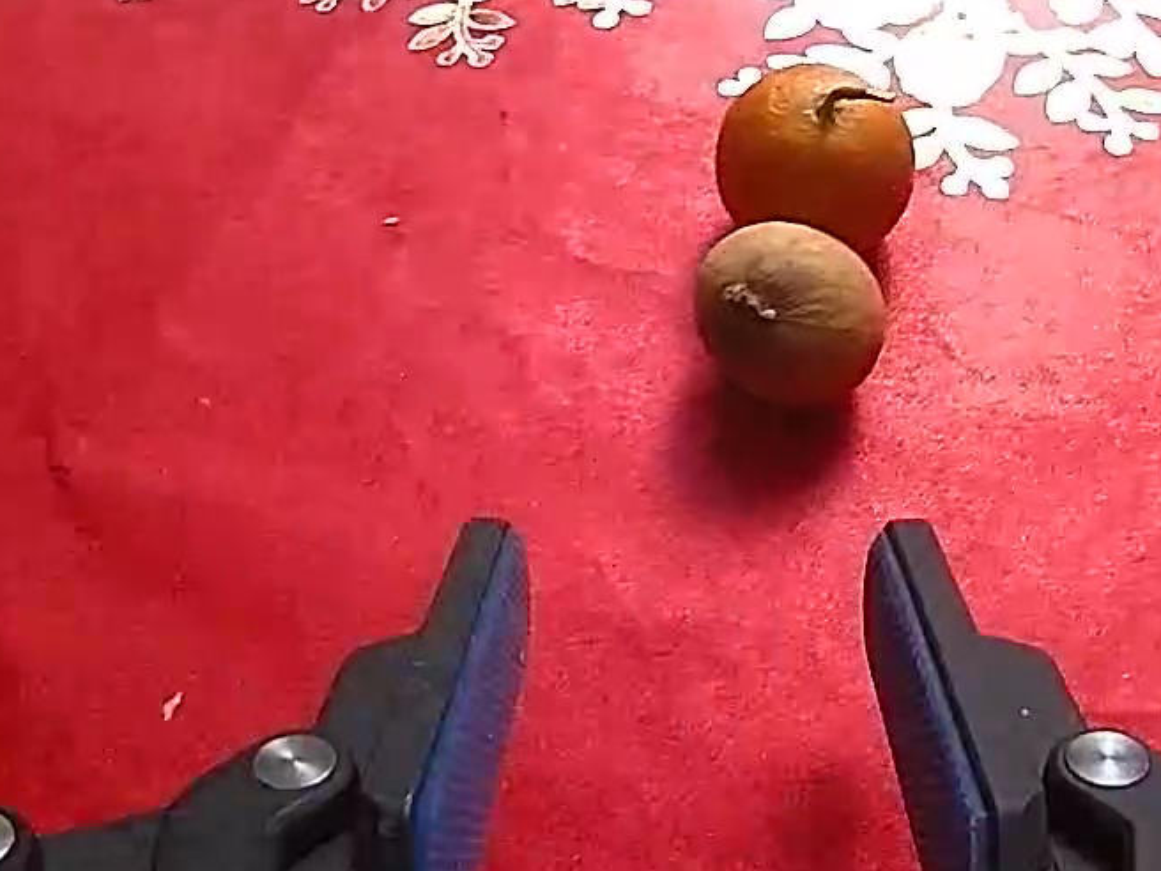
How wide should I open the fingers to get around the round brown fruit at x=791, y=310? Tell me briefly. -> My estimate is 1.0 in.
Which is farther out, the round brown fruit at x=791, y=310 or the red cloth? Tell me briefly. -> the red cloth
